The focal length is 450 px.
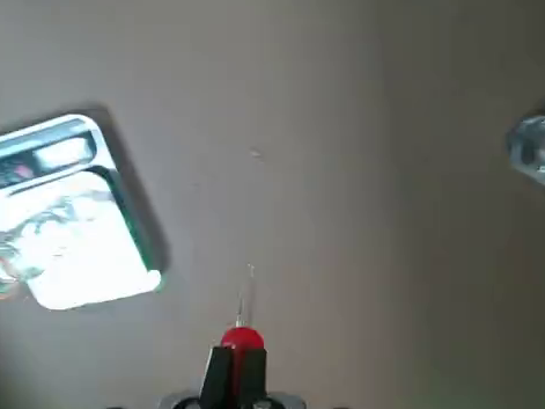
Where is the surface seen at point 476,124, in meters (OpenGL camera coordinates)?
(0.201, 0.079, -0.445)

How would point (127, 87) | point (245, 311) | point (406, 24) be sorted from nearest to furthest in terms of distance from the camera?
point (406, 24), point (127, 87), point (245, 311)

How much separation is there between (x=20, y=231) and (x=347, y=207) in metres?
0.350

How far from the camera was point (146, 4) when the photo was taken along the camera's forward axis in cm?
41.9

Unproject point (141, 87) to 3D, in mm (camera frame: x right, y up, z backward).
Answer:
(-131, 117, -446)

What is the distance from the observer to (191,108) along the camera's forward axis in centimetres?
45.1

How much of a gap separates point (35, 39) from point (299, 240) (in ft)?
1.102

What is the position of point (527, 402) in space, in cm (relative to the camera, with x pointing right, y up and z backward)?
(32.2, -25.0, -56.3)

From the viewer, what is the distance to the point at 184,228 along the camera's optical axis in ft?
1.636

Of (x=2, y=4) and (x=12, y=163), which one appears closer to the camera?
(x=2, y=4)

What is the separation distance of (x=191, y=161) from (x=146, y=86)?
0.286 feet

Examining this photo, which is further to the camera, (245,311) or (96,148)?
(245,311)

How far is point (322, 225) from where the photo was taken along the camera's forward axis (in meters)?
0.490

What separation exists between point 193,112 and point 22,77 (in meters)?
0.177

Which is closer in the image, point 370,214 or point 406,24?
point 406,24

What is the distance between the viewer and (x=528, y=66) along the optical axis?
1.391 feet

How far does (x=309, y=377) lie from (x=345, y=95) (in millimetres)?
349

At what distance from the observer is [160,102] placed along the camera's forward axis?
0.451m

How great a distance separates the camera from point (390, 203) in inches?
18.81

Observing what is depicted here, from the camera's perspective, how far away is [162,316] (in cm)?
54.2

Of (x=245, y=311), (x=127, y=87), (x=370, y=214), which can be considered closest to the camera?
(x=127, y=87)

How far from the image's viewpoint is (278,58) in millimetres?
431

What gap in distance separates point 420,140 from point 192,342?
35.7 cm
